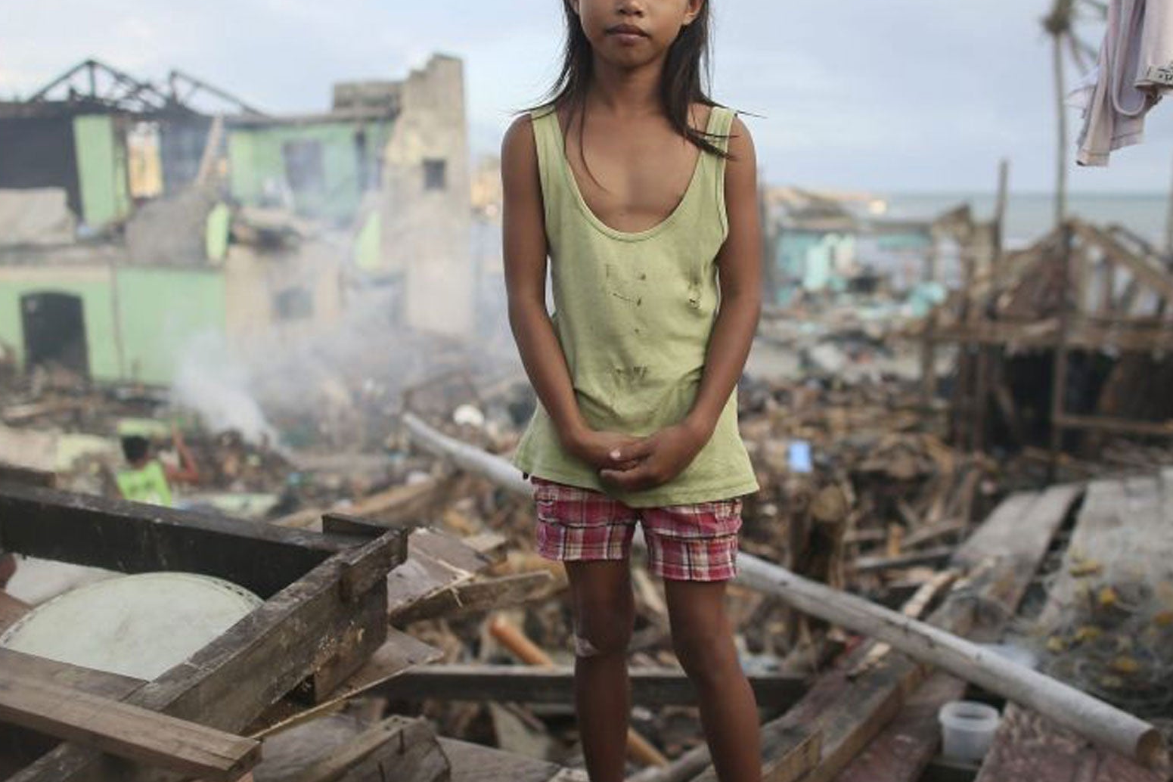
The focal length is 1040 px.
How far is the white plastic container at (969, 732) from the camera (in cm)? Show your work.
Edges: (969, 700), (969, 764)
Real size ≈ 21.0 cm
Size in pixels = 764 - 700 = 64 px
Depth = focal length · real size / size in pixels = 1040 · 21.0 / 64 = 341.2 cm
